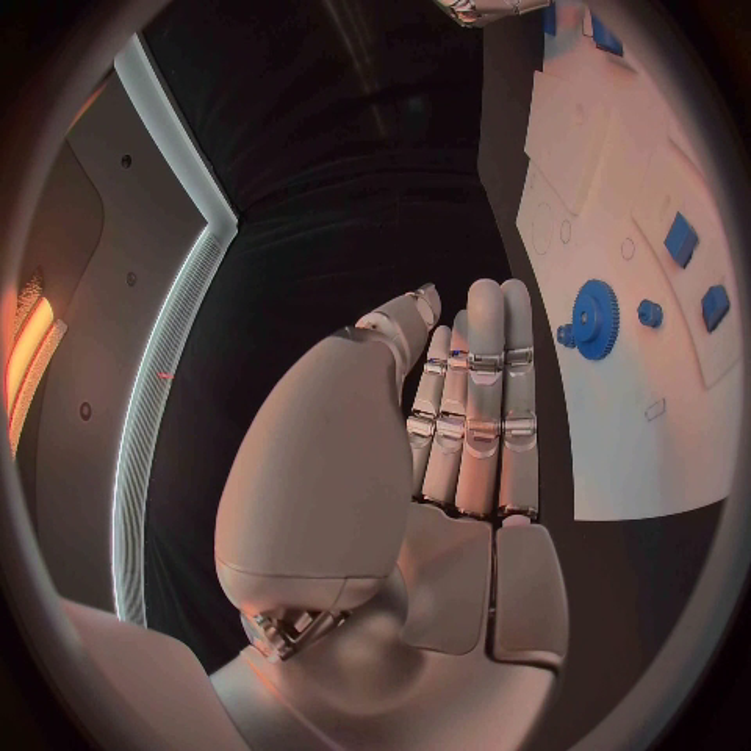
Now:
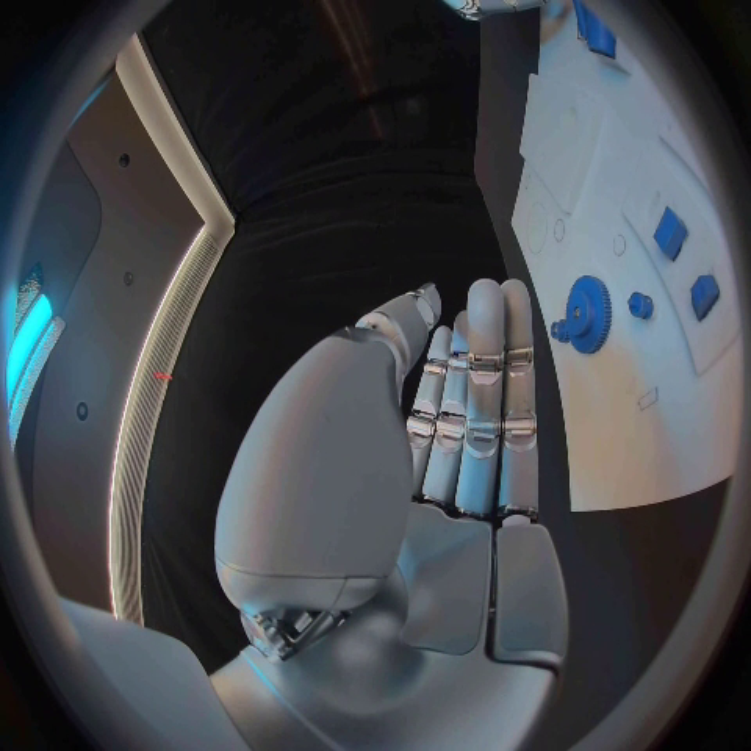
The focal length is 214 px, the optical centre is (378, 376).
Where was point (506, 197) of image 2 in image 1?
[510, 197]
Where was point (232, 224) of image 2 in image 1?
[235, 224]
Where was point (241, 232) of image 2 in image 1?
[244, 231]
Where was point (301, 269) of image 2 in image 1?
[303, 269]
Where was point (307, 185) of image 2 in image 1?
[309, 184]
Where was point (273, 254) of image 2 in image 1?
[275, 254]
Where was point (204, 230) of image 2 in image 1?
[207, 230]
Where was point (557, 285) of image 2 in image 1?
[563, 288]
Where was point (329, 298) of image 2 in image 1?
[331, 298]
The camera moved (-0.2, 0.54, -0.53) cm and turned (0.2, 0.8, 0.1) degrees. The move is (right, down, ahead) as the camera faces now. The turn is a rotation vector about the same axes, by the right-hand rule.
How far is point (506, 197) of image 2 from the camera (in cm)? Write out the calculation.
In image 1: (510, 197)
Lens distortion: too large to triangulate
Estimated depth ≈ 32.8 cm
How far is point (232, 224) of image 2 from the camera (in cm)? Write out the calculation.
In image 1: (235, 224)
Lens distortion: too large to triangulate
Estimated depth ≈ 132.4 cm
